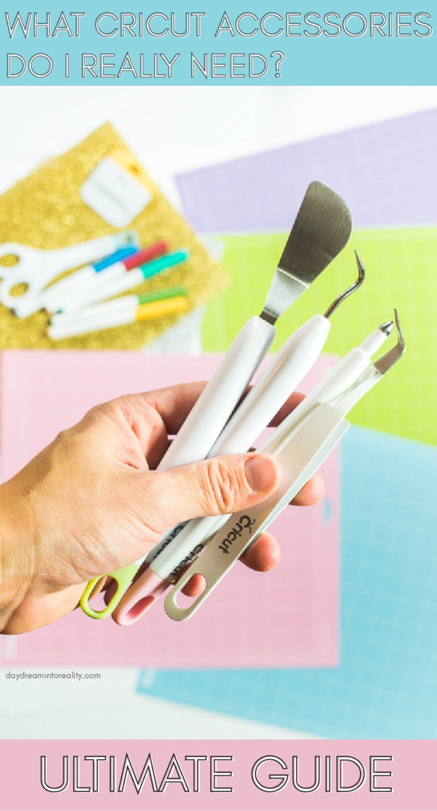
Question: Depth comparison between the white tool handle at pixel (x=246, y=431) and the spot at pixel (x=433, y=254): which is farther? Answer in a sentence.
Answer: The more distant is the spot at pixel (x=433, y=254).

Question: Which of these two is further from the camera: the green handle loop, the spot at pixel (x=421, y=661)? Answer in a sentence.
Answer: The spot at pixel (x=421, y=661), it's more distant.

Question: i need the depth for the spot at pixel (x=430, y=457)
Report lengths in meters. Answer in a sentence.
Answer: It's roughly 0.665 m from the lens.

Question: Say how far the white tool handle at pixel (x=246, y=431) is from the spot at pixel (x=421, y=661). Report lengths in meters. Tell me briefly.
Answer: 0.271 m or so.

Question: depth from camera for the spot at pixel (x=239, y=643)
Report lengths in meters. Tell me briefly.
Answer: 0.661 m or so.

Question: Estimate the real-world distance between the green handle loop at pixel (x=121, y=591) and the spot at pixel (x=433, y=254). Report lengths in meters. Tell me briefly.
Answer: Close to 0.307 m.

